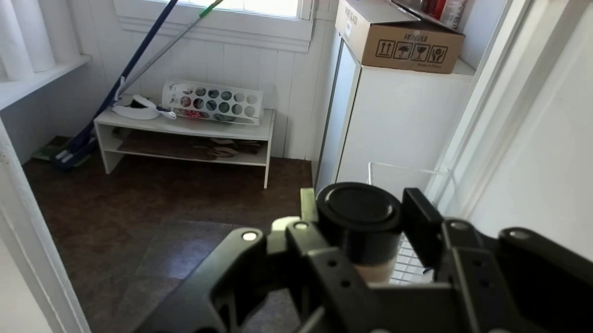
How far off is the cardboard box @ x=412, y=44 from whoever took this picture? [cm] about 88.2 centimetres
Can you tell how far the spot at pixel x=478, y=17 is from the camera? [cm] about 100.1 centimetres
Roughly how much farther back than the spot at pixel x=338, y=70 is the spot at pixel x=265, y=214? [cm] about 22.5 centimetres
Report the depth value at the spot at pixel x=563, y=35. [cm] about 31.5 centimetres
